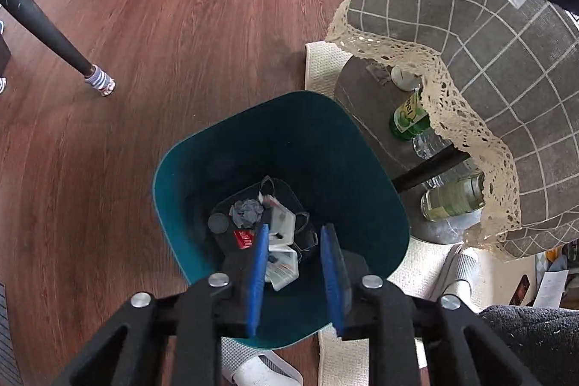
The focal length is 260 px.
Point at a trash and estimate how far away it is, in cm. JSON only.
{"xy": [246, 212], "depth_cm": 47.2}
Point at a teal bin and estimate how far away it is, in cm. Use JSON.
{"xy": [298, 138], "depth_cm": 37.4}
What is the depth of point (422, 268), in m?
0.538
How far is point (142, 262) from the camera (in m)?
0.432
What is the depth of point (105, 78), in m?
0.478
